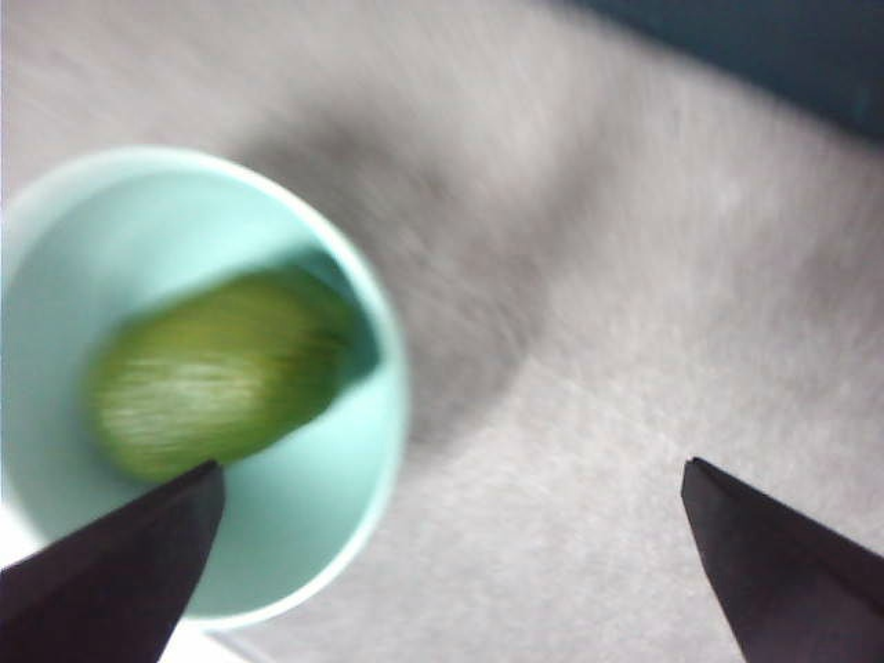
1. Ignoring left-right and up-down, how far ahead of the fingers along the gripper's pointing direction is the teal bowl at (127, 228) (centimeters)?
7.4 centimeters more.
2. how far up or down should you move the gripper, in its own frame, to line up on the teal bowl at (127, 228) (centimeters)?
It's 3.4 centimeters up in the gripper's frame.
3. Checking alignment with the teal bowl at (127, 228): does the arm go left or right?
Left, no doubt.
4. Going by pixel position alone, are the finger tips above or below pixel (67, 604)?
The finger tips appear above pixel (67, 604) in the shot.
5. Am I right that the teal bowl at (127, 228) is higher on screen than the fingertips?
Yes.
